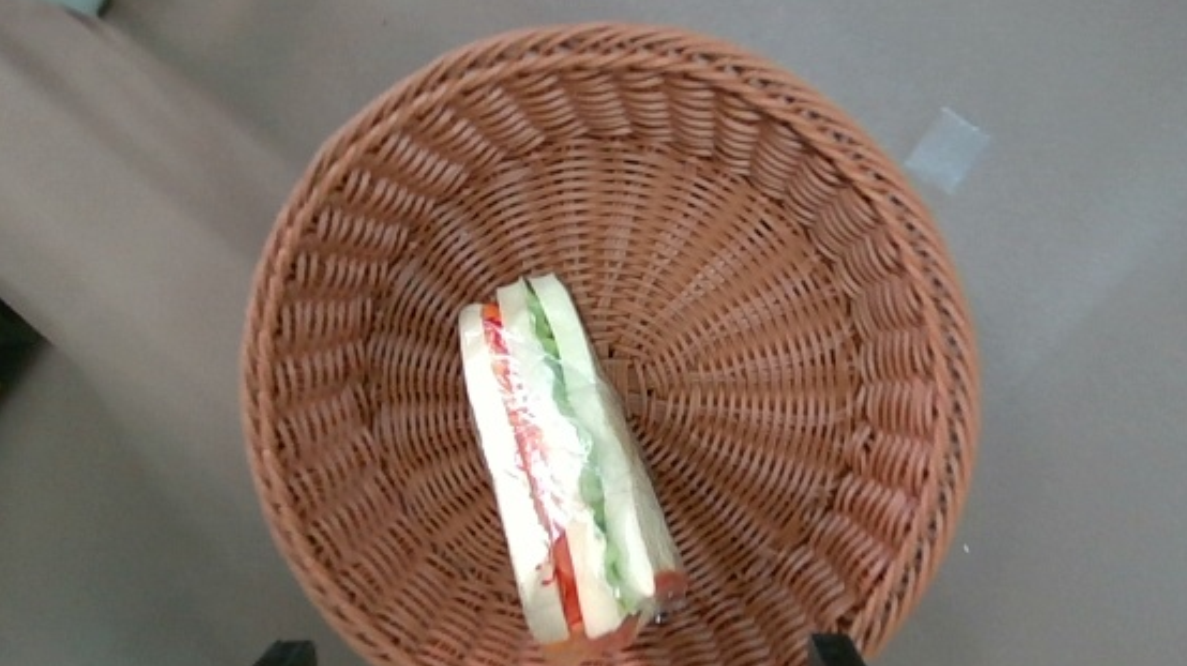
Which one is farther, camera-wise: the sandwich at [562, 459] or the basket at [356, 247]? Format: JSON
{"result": "basket"}
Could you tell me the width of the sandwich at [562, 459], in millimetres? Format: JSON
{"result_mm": 52}
